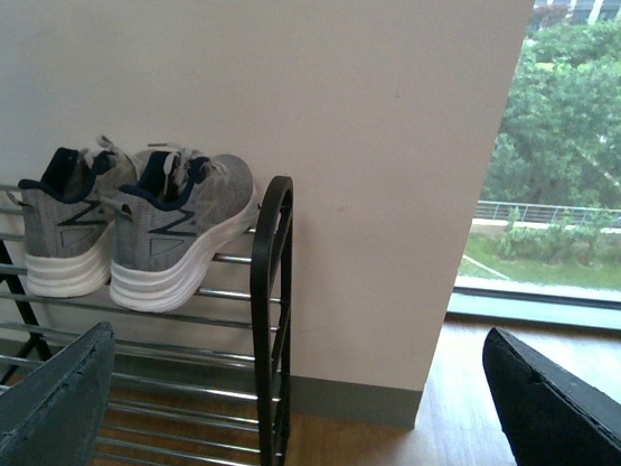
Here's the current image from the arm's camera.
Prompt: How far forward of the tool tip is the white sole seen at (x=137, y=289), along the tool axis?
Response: 10.4 inches.

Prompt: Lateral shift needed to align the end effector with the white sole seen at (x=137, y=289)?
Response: 5.1 inches to the left.

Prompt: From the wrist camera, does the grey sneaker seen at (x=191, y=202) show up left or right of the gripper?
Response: Left.

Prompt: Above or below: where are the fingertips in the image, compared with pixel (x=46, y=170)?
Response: Below.

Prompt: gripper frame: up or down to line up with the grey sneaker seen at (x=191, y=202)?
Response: Down.

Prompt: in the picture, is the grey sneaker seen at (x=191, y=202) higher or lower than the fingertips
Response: Higher.

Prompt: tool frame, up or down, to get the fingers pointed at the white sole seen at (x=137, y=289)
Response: Down.

